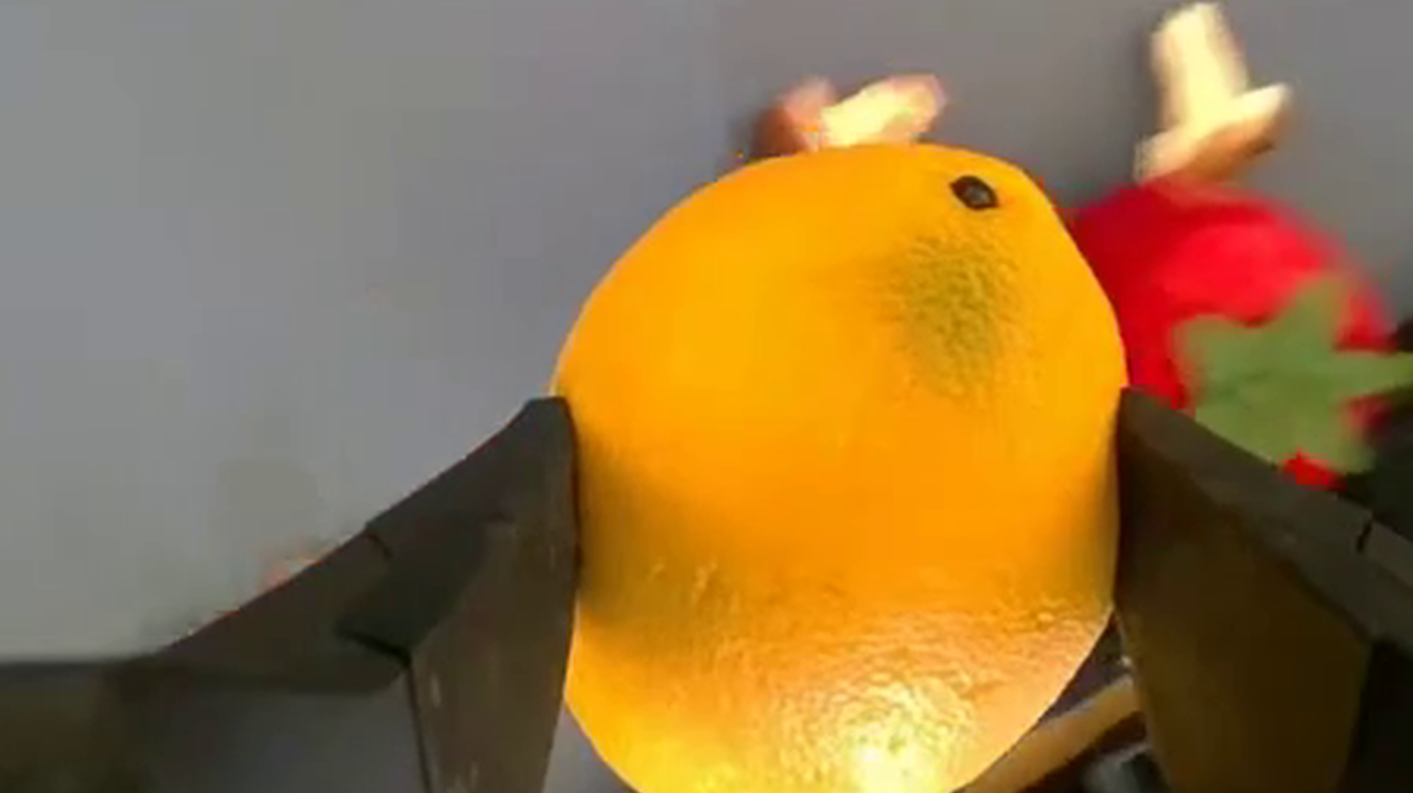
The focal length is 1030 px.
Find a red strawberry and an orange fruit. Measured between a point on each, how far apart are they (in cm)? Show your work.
Red strawberry: pixel (1257, 338), depth ≈ 17.5 cm
Orange fruit: pixel (844, 376), depth ≈ 8.6 cm
Offset across the image ≈ 8.0 cm
Depth offset = 17.5 - 8.6 = 8.9 cm
Total distance = √(offset across the image² + depth offset²) = √(8.0² + 8.9²) = 12.0 cm
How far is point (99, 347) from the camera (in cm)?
21.6
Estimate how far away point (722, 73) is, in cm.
21.2
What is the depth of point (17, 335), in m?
0.214
